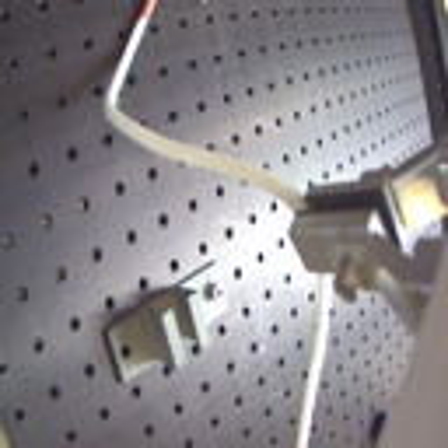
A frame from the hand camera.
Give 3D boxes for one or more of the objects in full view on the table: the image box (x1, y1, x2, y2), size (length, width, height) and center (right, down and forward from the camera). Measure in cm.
gray metal bracket: [105, 262, 228, 382], [8.7, 3.3, 3.0], [-3.0, 5.0, 23.5] cm

